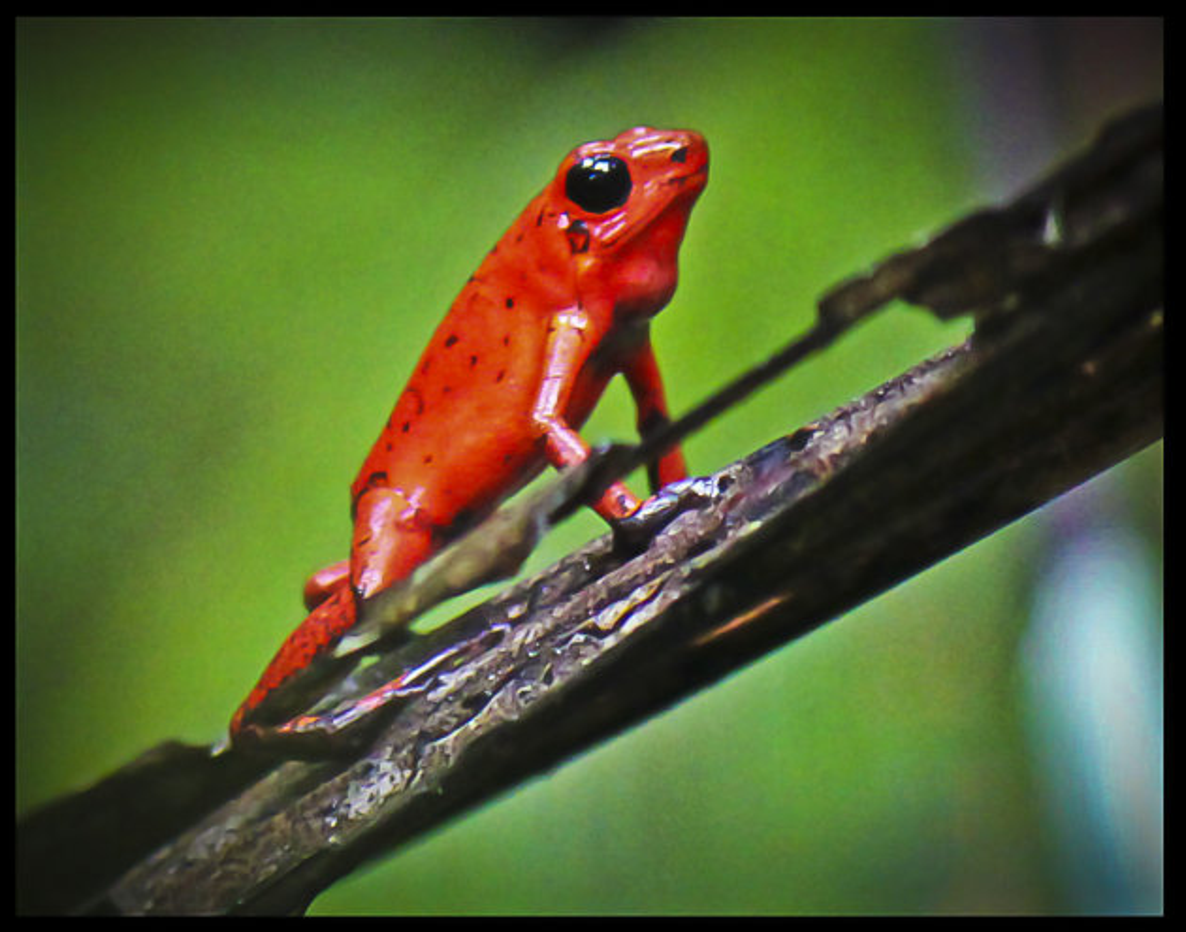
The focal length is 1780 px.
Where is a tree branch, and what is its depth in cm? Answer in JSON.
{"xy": [695, 567], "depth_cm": 5.1}
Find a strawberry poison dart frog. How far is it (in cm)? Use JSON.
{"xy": [518, 375], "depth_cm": 5.6}
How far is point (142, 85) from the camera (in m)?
0.073
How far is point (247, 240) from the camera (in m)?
0.076
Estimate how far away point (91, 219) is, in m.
0.075
